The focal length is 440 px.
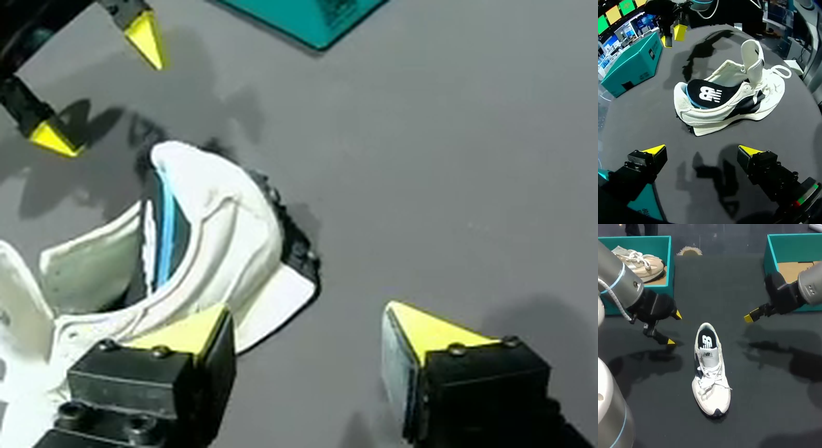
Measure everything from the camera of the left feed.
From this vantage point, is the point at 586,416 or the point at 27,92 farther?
the point at 27,92

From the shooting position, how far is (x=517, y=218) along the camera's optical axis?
0.836ft

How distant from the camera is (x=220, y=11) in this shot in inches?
20.23

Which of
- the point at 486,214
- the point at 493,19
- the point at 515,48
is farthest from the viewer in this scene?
the point at 493,19

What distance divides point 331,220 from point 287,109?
0.125 meters

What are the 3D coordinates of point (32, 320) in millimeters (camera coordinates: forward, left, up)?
(221, 155, -63)

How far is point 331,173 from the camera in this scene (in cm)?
32.7

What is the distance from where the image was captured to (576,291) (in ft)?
0.720

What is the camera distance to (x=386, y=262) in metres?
0.278

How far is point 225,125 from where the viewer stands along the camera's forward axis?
0.399m

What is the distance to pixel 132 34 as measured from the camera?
0.247 m

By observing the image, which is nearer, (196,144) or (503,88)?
(503,88)

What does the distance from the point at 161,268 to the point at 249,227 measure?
5.3cm

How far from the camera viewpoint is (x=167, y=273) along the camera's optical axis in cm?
22.4

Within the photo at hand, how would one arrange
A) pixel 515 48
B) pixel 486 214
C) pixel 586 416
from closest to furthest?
pixel 586 416 < pixel 486 214 < pixel 515 48

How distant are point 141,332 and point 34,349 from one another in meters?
0.067

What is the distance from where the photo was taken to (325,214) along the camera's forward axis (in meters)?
0.313

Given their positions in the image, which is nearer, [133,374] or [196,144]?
[133,374]

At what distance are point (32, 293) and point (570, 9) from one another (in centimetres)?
47.1

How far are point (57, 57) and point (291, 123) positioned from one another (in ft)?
1.896

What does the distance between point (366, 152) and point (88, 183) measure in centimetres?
30.4

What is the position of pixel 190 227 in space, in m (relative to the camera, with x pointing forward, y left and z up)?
(0.218, 0.055, -0.002)

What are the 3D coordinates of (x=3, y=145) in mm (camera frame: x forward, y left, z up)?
(591, 482, 106)
